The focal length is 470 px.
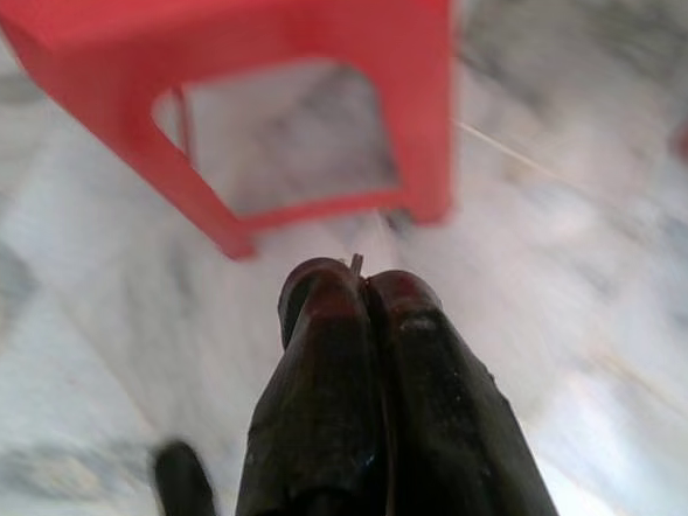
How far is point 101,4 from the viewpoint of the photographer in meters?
0.243

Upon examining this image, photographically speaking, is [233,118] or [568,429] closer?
[568,429]

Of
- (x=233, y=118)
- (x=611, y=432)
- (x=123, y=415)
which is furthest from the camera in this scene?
(x=233, y=118)

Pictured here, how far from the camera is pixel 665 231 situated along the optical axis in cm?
60.4

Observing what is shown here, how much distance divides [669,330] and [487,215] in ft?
0.896

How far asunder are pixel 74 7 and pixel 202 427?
0.546 metres

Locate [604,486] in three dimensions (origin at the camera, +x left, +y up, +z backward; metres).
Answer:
(-0.325, -0.285, -0.573)

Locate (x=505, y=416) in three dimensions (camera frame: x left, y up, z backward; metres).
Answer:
(-0.021, -0.021, -0.061)

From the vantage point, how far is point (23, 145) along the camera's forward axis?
819mm

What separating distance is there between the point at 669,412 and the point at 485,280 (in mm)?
278

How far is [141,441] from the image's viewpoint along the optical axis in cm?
65.3

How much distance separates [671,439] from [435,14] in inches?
23.74

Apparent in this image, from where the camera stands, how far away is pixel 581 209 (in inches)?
24.43

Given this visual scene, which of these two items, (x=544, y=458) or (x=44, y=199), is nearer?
(x=544, y=458)

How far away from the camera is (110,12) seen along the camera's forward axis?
242 mm

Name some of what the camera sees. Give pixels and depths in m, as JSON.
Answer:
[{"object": "stool", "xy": [229, 30], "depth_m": 0.231}]

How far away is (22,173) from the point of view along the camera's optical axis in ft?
2.653

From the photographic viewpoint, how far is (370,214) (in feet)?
2.165
